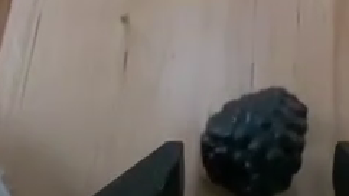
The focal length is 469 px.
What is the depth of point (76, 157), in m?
0.115
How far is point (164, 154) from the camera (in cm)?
9.7
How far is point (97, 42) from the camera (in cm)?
12.5
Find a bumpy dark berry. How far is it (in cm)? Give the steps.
Location: (255, 143)
Endpoints: (201, 143), (305, 143)
Span in the image = 305 - 201 = 104 px
Actual span ≈ 2.4 cm
Depth = focal length · actual span / span in the image = 469 · 2.4 / 104 = 10.8 cm
